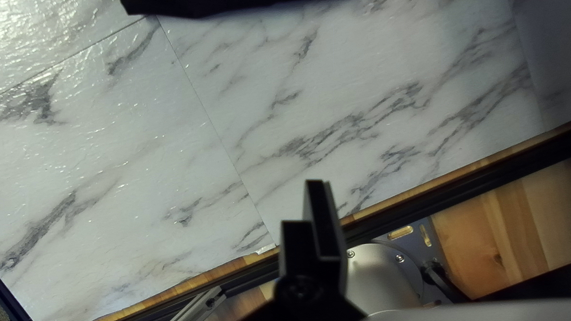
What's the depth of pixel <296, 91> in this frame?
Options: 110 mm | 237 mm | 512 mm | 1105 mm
512 mm

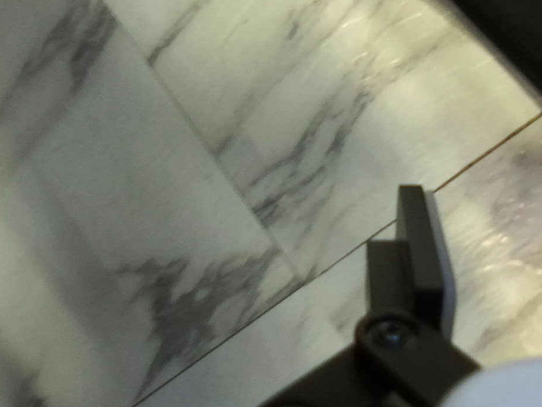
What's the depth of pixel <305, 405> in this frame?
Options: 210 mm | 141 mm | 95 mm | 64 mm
95 mm

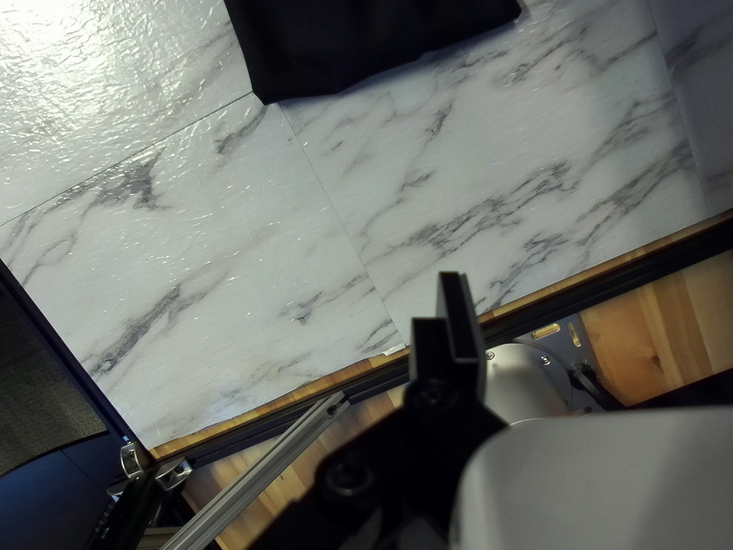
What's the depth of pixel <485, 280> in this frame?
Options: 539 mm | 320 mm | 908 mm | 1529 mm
539 mm

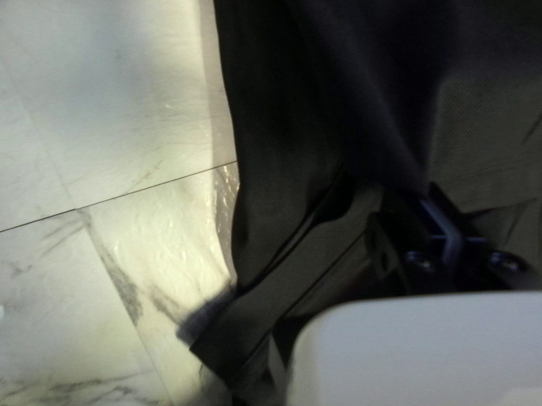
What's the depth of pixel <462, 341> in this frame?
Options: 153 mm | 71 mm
71 mm

